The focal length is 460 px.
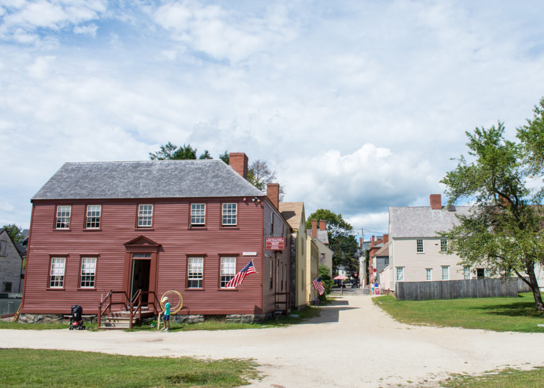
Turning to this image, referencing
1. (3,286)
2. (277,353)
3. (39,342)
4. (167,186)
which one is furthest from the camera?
(3,286)

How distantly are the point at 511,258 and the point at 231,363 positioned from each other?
56.6 ft

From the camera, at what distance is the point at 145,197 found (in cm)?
2467

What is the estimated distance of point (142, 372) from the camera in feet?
32.7

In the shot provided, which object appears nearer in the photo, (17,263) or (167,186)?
(167,186)

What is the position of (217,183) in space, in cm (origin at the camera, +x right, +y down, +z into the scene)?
(-295, -54, 2486)

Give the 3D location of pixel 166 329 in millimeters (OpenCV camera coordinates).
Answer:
(-4672, 5995, 20438)

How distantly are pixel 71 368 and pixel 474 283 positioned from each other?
3460cm

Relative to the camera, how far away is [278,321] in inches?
976

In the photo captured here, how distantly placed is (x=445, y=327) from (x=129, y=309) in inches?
577

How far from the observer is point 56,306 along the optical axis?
24.2m

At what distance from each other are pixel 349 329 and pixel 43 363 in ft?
45.4

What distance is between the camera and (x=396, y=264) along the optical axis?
1863 inches

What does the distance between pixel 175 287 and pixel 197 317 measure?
6.28ft

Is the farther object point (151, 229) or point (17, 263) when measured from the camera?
point (17, 263)

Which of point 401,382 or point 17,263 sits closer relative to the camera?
point 401,382

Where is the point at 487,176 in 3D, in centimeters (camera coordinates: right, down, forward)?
(1172, -95, 2516)

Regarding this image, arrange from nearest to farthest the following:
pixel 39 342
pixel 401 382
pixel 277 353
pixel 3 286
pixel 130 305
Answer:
pixel 401 382, pixel 277 353, pixel 39 342, pixel 130 305, pixel 3 286

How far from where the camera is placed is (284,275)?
3125cm

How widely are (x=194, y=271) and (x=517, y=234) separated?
16.5m

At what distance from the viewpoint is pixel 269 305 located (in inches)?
1000

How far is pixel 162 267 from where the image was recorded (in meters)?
23.9

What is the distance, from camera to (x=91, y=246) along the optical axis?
24.6 m
